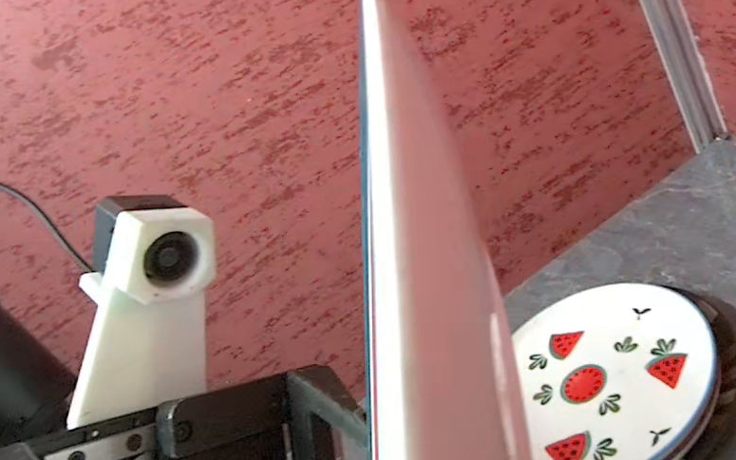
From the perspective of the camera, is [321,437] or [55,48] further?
[55,48]

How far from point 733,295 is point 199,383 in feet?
1.527

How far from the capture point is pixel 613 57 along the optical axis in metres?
0.758

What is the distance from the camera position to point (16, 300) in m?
0.736

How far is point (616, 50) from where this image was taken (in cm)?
75.6

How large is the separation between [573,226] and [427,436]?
2.618 ft

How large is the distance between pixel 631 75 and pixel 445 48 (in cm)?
25.5

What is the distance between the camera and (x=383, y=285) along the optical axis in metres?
0.071

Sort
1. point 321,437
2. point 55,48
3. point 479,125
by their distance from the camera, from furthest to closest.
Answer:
point 479,125 → point 55,48 → point 321,437

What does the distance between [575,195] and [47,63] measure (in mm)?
595

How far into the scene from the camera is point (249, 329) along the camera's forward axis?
30.75 inches

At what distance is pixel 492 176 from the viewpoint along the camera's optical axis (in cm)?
77.7

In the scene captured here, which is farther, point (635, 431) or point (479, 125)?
point (479, 125)

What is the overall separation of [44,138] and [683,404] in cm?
62.4

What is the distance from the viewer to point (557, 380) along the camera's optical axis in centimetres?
55.0

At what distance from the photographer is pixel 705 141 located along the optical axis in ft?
2.584

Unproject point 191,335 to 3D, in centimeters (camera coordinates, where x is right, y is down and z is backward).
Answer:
(-7.1, 4.0, -30.3)

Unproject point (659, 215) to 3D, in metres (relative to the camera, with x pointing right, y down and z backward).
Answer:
(0.343, -0.015, -0.702)

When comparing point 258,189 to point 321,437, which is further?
point 258,189

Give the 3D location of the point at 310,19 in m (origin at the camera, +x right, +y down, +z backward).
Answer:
(-0.057, -0.213, -0.693)

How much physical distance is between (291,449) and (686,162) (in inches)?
25.21

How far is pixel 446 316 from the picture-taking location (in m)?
0.075

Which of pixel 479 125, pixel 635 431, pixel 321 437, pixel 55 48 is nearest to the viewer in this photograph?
pixel 321 437
